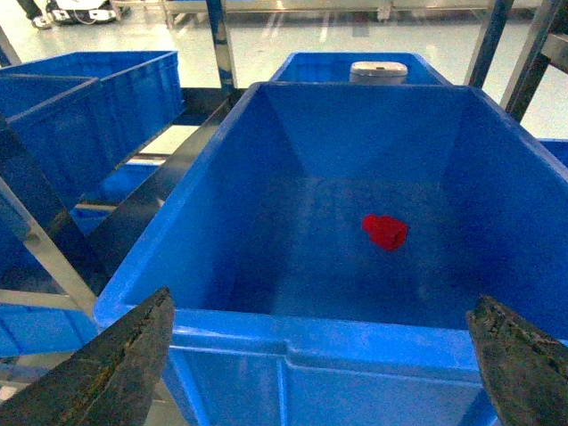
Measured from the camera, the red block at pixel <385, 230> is 0.481 metres away.
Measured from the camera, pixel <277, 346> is 0.183 metres away.
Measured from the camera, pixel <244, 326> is 0.190 metres away.
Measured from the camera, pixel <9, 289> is 0.458 metres away.
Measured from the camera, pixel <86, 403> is 0.063 metres away.
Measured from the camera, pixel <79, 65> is 1.054 metres away.
